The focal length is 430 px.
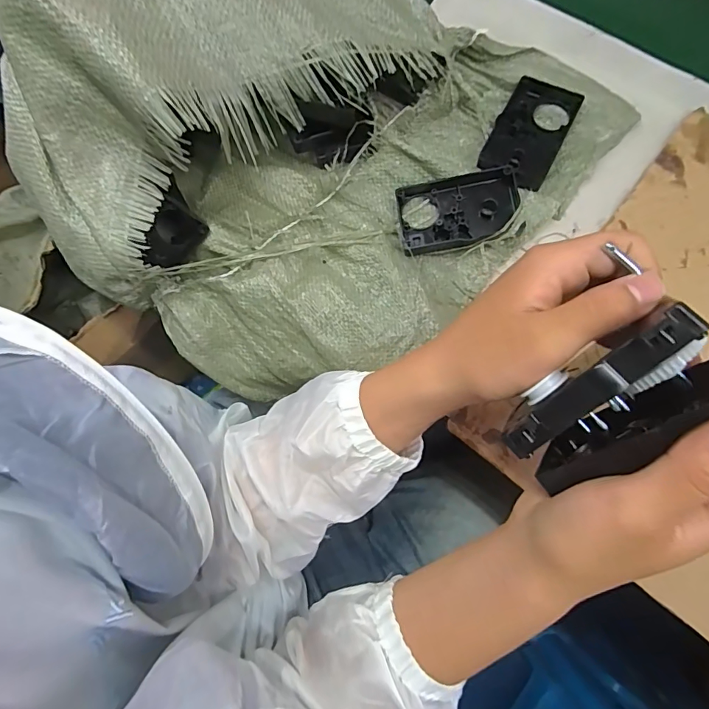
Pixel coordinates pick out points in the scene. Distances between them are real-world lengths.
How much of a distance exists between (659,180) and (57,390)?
19.61 inches

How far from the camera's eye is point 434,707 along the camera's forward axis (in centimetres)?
27.1

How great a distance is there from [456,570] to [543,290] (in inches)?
6.80

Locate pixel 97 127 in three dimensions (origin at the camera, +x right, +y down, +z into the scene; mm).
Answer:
(-193, -171, 323)

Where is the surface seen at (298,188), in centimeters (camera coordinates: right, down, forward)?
(-5.1, -15.3, 39.5)

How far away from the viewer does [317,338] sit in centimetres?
36.1

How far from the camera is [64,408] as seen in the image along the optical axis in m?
0.22

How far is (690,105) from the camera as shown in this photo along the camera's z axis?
404 millimetres

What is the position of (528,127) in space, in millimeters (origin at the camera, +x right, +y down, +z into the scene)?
(162, -213, 402)

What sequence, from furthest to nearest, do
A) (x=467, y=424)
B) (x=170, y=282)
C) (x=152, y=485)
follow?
(x=170, y=282), (x=467, y=424), (x=152, y=485)

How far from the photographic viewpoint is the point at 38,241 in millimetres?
938

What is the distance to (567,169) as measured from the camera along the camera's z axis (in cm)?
40.0

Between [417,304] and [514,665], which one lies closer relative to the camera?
[417,304]

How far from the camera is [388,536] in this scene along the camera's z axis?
454 mm

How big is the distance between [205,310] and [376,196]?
0.621ft

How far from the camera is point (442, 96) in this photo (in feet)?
1.31

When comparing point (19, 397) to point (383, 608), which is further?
point (383, 608)

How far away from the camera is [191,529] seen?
27.9cm

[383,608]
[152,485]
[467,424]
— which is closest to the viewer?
[152,485]

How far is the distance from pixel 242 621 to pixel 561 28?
2.045 feet

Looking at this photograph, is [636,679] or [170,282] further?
[636,679]

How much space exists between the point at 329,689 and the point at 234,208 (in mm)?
382

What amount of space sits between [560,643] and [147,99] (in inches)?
44.14
